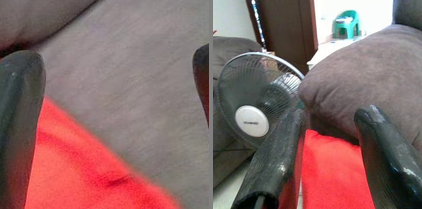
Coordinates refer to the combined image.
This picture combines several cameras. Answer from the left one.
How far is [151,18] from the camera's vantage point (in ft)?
0.915

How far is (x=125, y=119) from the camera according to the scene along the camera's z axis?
0.765 ft

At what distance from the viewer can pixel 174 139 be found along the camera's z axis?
0.725ft

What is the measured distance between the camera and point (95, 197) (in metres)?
0.205

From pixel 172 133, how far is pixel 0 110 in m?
0.173

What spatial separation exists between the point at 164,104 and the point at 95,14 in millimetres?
109

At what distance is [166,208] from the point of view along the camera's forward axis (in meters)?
0.198

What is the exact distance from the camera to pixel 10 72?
0.242 feet

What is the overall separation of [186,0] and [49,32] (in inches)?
4.86

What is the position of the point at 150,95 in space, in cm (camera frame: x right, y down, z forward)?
(3.3, -0.7, 23.9)

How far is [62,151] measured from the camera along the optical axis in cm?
21.8

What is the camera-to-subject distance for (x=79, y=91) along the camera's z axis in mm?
250

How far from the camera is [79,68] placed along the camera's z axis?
26.0cm

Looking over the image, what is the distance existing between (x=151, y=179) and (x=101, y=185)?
0.032 m

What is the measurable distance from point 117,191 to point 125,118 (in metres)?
0.051

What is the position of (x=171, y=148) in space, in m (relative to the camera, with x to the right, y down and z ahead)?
(0.042, 0.028, 0.218)

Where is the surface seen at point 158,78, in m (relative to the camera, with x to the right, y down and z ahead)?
(0.039, -0.020, 0.245)

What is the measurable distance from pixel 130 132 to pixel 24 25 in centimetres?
12.2
